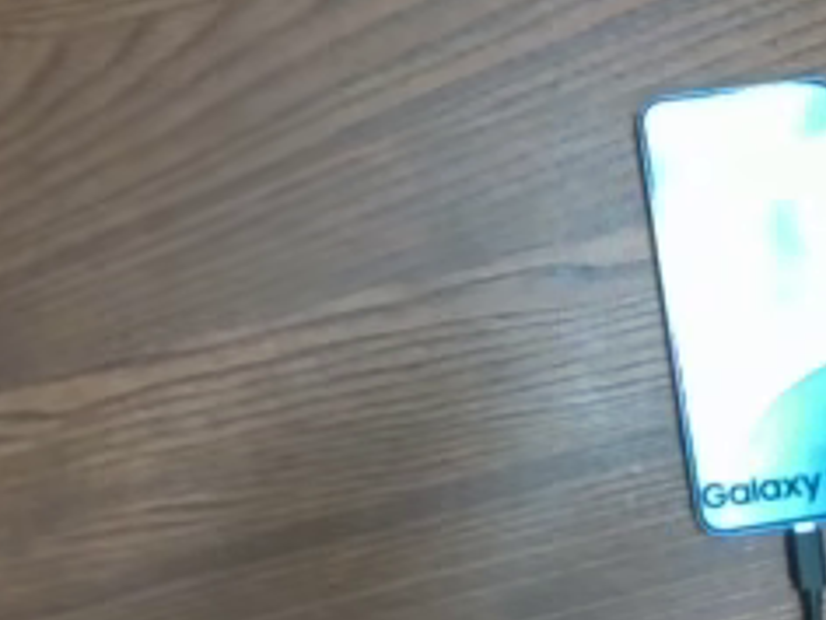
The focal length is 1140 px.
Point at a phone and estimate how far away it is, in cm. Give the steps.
Position in the image: (743, 148)
Opposite edges: (732, 89), (803, 521)
Span in the image = √((803 − 732)² + (521 − 89)²) = 438 px
Actual span ≈ 15.7 cm
Distance from the camera = focal length × actual span / span in the image = 1140 × 15.7 / 438 = 40.9 cm
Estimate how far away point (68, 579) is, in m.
0.390
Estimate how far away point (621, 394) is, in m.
0.409
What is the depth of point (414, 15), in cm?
42.3
